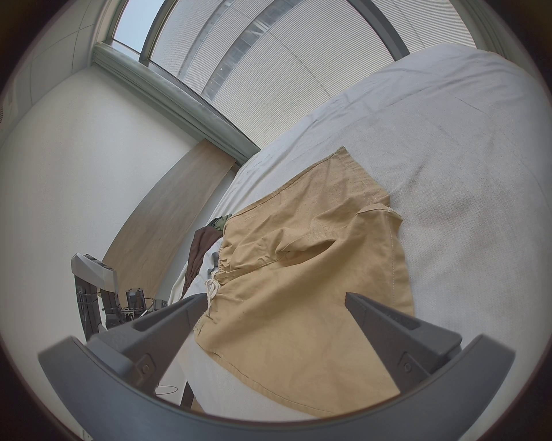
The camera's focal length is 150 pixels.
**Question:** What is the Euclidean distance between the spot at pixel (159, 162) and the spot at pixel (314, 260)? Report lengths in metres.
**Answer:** 1.367 metres.

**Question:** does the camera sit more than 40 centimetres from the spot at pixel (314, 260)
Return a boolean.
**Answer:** False

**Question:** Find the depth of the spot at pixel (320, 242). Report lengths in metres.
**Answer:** 0.189 metres.

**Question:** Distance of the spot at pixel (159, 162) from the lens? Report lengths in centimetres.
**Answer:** 96.5 centimetres.

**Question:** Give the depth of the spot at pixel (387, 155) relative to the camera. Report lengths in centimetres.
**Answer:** 21.4 centimetres.

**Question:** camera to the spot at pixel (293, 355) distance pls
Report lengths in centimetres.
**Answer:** 15.2 centimetres.

